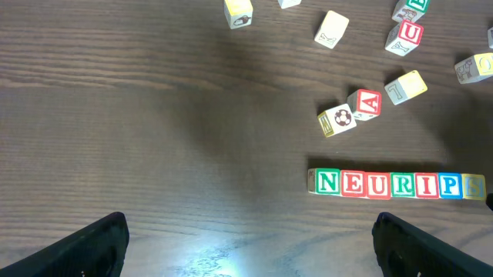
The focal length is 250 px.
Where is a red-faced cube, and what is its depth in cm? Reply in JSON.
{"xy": [365, 99], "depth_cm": 30.5}
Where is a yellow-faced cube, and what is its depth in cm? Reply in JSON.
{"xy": [473, 180], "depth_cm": 29.8}
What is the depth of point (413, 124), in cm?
33.7
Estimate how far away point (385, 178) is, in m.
0.290
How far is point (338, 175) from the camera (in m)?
0.287
